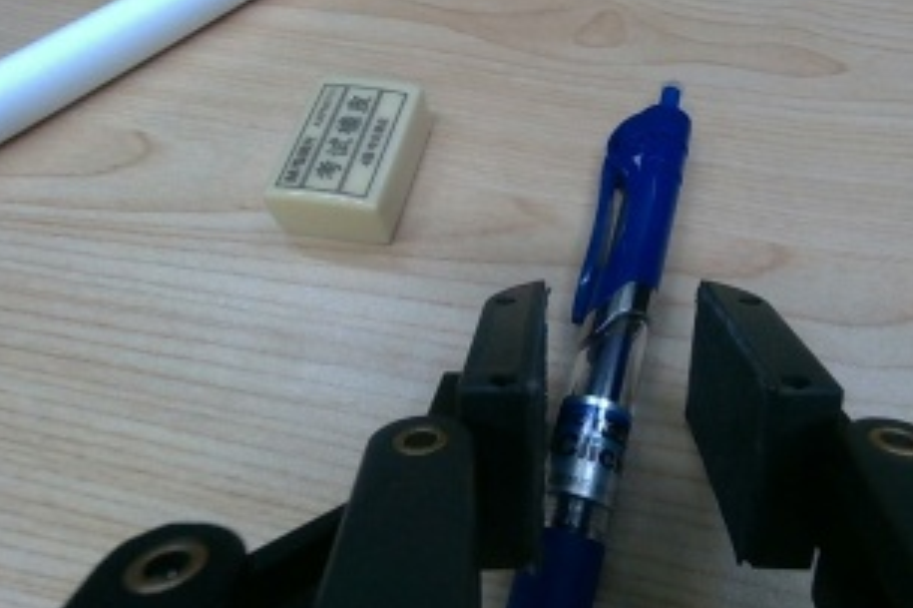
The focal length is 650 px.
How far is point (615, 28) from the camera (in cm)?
16.0
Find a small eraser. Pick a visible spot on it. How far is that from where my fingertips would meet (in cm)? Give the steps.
Where the fingertips would meet: at (607, 348), depth ≈ 11.2 cm
Small eraser: at (339, 190), depth ≈ 11.8 cm
Forward = object depth − fingertip depth = 11.8 − 11.2 = 0.6 cm
Right of the fingertips ≈ -4.8 cm
Down from the fingertips ≈ -2.8 cm
Distance = √(forward² + right² + down²) = √(0.6² + (-4.8)² + (-2.8)²) = 5.6 cm
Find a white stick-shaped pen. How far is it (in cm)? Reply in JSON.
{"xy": [7, 94], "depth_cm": 13.3}
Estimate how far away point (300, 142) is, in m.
0.123
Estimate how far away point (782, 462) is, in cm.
7.2
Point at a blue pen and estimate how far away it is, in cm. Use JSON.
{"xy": [555, 588], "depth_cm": 7.7}
